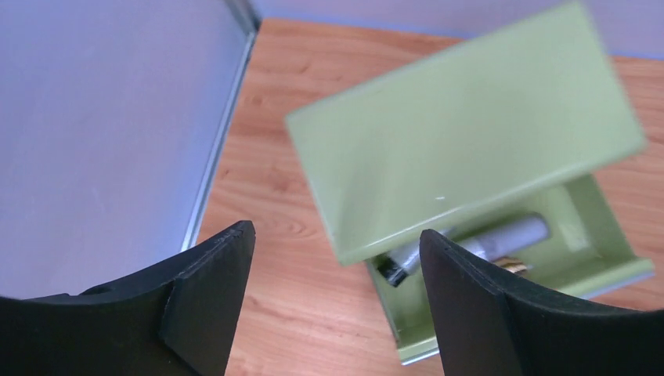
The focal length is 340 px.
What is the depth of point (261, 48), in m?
0.555
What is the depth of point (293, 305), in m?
0.462
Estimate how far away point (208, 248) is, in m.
0.110
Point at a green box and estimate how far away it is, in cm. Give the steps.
Pixel: (467, 141)
Edges: (332, 245), (640, 126)
Apparent size = √((640 - 332)² + (245 - 126)²) = 330 px
Actual size ≈ 27.3 cm
Distance from the camera = focal length · actual size / apparent size = 340 · 27.3 / 330 = 28.1 cm
